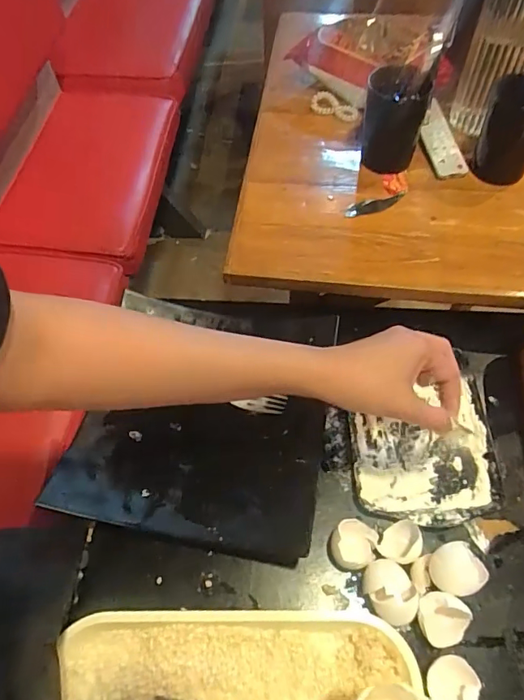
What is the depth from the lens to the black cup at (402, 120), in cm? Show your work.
Edges: (403, 66), (388, 175)
Actual span parallel to the image plane ≈ 13.5 cm
Apparent span = √((403 - 388)² + (175 - 66)²) = 110 px
Focal length ≈ 490 px
Distance from the camera = focal length · actual span / apparent span = 490 · 13.5 / 110 = 60.1 cm
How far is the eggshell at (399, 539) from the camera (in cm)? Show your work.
Edges: (375, 547), (423, 547)
Actual span parallel to the image plane ≈ 4.3 cm
Apparent span = 423 - 375 = 48 px
Distance from the camera = focal length · actual span / apparent span = 490 · 4.3 / 48 = 43.9 cm
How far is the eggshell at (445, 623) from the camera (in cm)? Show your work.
Edges: (443, 592), (443, 649)
Actual span parallel to the image plane ≈ 4.7 cm
Apparent span = 649 - 592 = 57 px
Distance from the camera = focal length · actual span / apparent span = 490 · 4.7 / 57 = 40.4 cm
